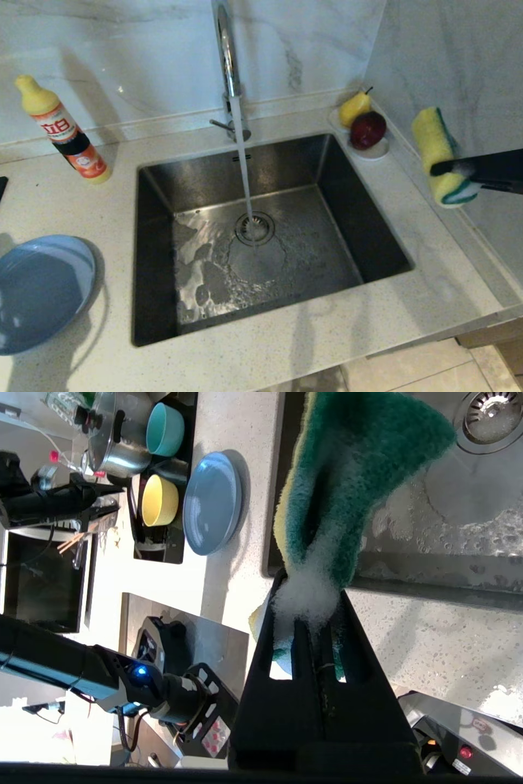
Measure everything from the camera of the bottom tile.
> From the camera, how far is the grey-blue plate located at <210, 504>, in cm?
73.8
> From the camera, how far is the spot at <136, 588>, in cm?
104.6
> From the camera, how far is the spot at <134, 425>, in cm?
88.5
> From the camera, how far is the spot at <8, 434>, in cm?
144.0
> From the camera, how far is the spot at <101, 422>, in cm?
92.3
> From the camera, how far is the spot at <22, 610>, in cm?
131.4
